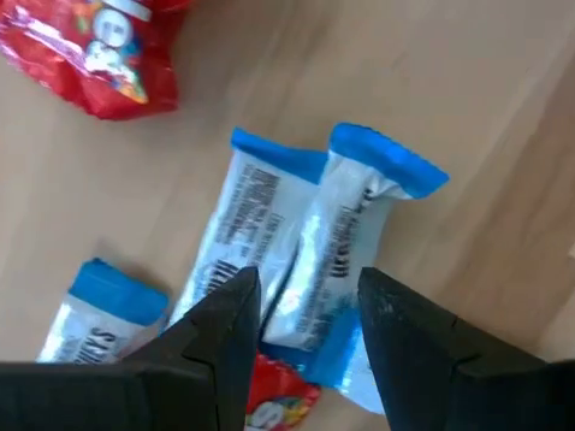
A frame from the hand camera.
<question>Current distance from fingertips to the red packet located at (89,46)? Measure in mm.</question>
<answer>approximately 94 mm</answer>
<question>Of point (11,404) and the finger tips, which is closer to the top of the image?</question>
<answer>the finger tips</answer>
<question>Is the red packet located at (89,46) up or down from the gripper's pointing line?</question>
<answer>up</answer>
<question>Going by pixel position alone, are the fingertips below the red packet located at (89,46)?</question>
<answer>yes</answer>
